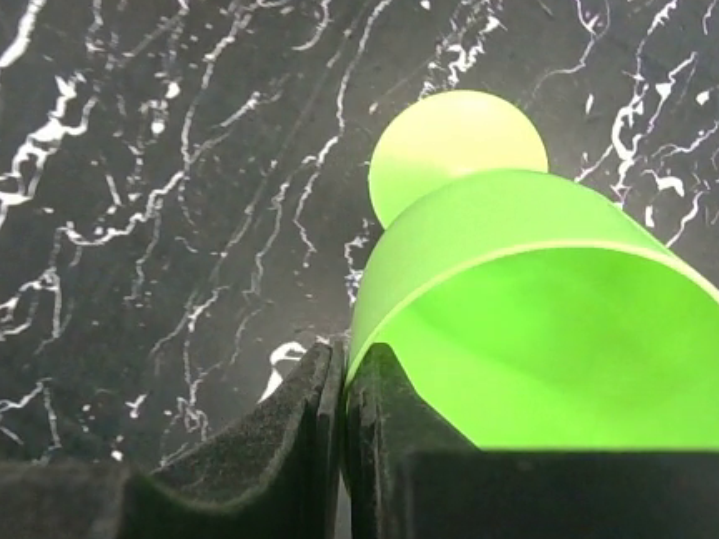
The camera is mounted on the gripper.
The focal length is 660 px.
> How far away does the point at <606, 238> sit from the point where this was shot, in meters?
0.112
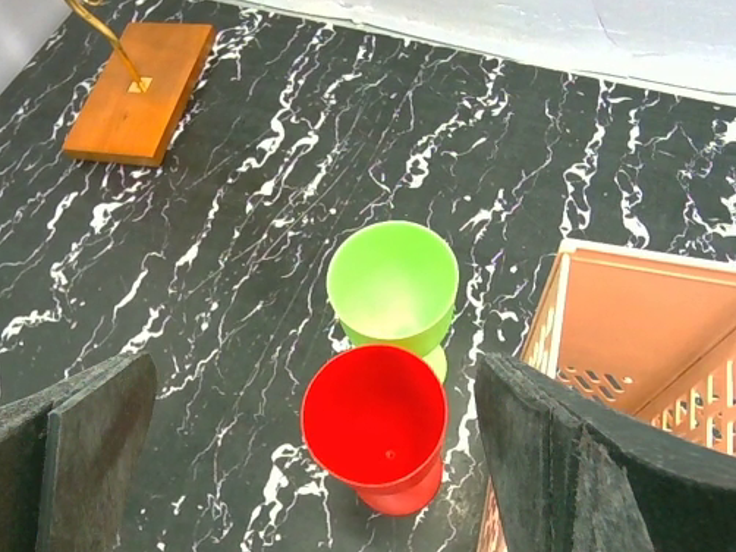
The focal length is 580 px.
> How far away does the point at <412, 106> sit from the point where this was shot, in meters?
0.648
